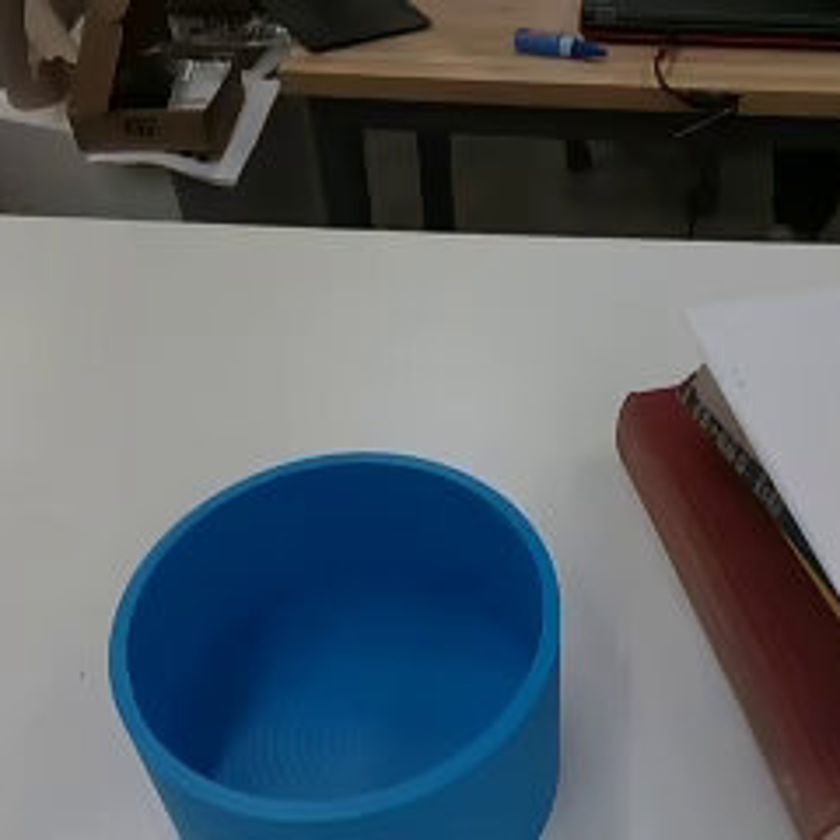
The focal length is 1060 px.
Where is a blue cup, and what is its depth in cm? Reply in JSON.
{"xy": [337, 659], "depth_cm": 49.3}
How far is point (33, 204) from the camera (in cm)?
164.9
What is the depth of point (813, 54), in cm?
120.5
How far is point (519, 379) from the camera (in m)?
0.644
